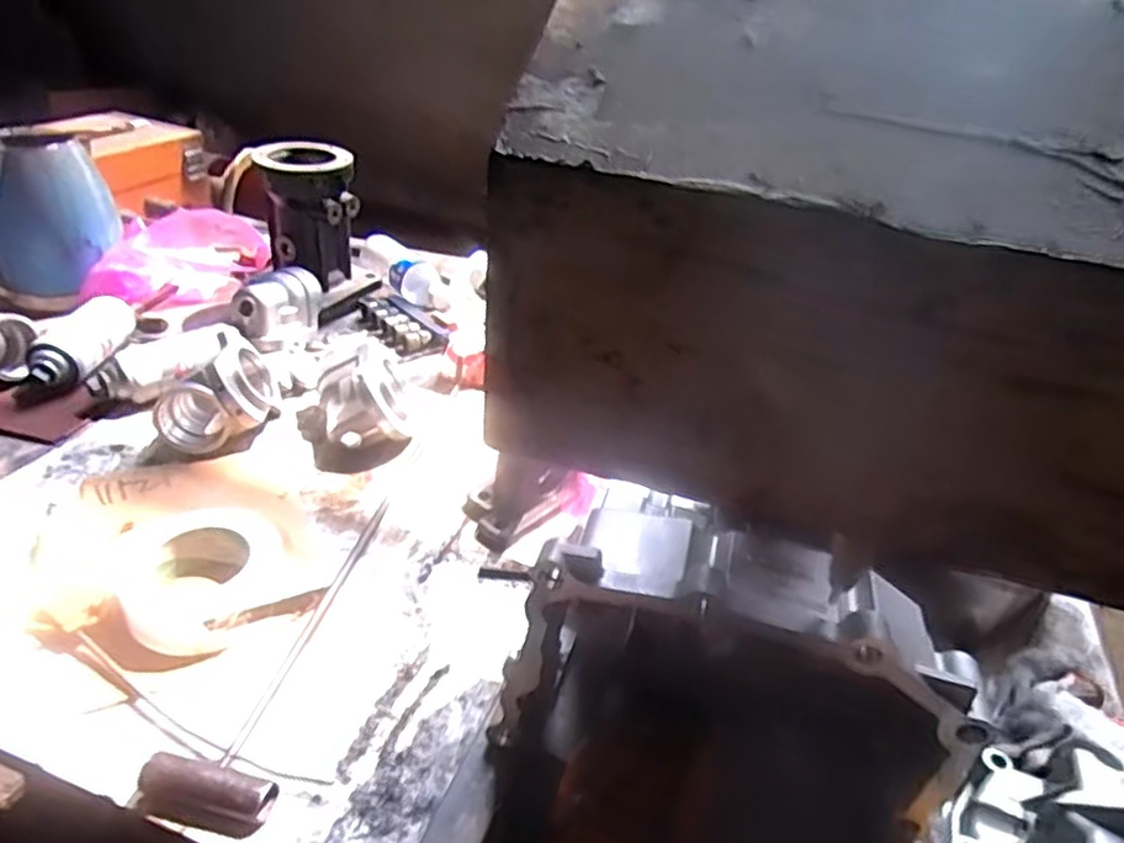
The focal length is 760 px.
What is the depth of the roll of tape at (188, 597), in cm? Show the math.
Endpoints: (118, 568), (280, 568)
Physical size ≈ 13.1 cm
Size in pixels = 280 - 118 = 162 px
Distance = focal length × physical size / size in pixels = 760 × 13.1 / 162 = 61.5 cm
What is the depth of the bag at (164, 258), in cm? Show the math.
Endpoints: (94, 266), (268, 264)
Physical size ≈ 25.0 cm
Size in pixels = √((268 - 94)² + (266 - 264)²) = 174 px
Distance = focal length × physical size / size in pixels = 760 × 25.0 / 174 = 109.2 cm
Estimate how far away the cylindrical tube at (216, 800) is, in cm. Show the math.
Endpoints: (137, 778), (269, 811)
Physical size ≈ 8.6 cm
Size in pixels = √((269 - 137)² + (811 - 778)²) = 136 px
Distance = focal length × physical size / size in pixels = 760 × 8.6 / 136 = 48.1 cm
